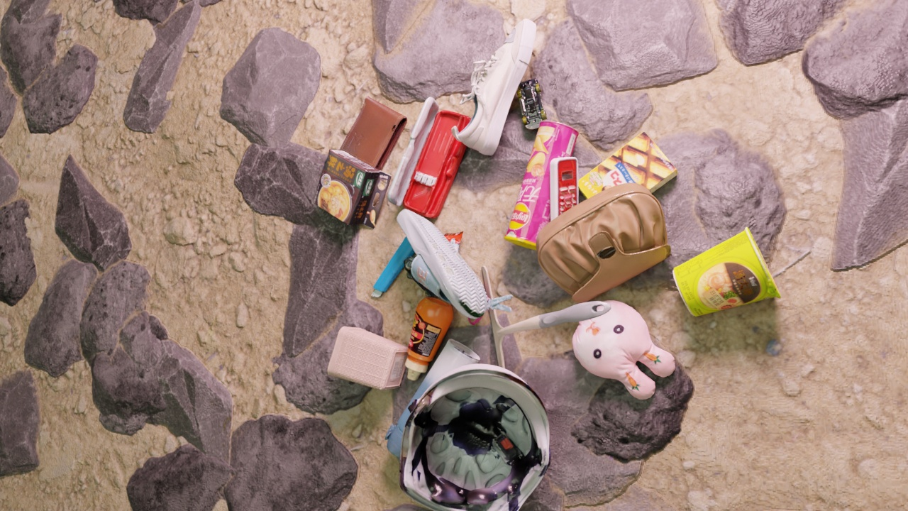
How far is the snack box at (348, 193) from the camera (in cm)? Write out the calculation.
Opposite edges: (319, 177), (384, 199)
Real size parallel to the image plane ≈ 13.0 cm
Size in pixels = √((384 − 319)² + (199 − 177)²) = 69 px
Focal length ≈ 650 px
Depth = focal length × real size / size in pixels = 650 × 13.0 / 69 = 122.5 cm
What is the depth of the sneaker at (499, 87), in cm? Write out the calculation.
Opposite edges: (525, 19), (476, 150)
Real size parallel to the image plane ≈ 24.7 cm
Size in pixels = √((525 − 476)² + (150 − 19)²) = 140 px
Depth = focal length × real size / size in pixels = 650 × 24.7 / 140 = 114.7 cm
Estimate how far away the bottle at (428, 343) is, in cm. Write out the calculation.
Opposite edges: (446, 302), (408, 379)
Real size parallel to the image plane ≈ 15.1 cm
Size in pixels = √((446 − 408)² + (379 − 302)²) = 86 px
Depth = focal length × real size / size in pixels = 650 × 15.1 / 86 = 114.1 cm
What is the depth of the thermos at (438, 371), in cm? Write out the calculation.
Opposite edges: (470, 348), (387, 449)
Real size parallel to the image plane ≈ 22.4 cm
Size in pixels = √((470 − 387)² + (449 − 348)²) = 131 px
Depth = focal length × real size / size in pixels = 650 × 22.4 / 131 = 111.1 cm
